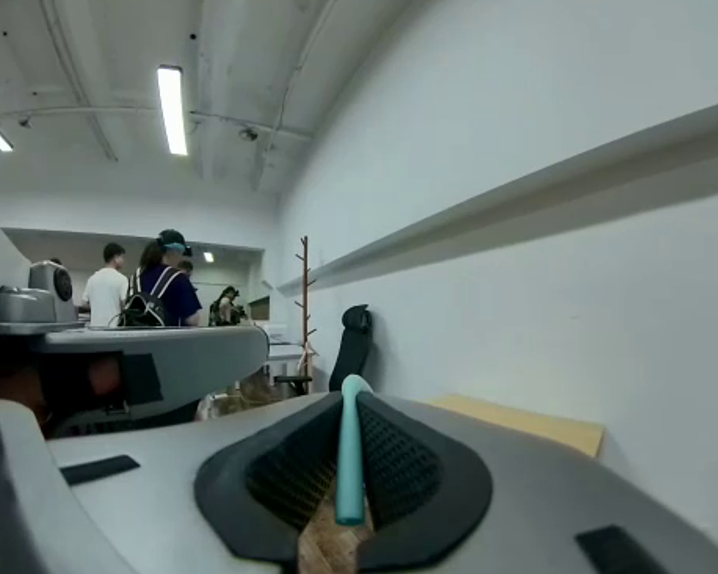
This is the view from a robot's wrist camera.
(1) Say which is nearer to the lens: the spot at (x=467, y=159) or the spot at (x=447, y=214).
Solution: spot at (x=467, y=159)
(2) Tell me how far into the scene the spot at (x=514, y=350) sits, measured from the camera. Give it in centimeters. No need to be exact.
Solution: 76
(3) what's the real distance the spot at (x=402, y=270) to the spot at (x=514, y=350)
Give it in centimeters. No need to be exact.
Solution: 72
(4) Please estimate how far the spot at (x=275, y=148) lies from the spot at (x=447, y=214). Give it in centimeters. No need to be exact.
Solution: 254
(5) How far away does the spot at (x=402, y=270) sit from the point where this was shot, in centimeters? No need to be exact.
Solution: 132
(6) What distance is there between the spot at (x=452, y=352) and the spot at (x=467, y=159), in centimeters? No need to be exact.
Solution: 80
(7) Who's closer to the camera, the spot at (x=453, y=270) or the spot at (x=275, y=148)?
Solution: spot at (x=453, y=270)
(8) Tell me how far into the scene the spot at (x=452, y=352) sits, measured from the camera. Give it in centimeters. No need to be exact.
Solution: 100
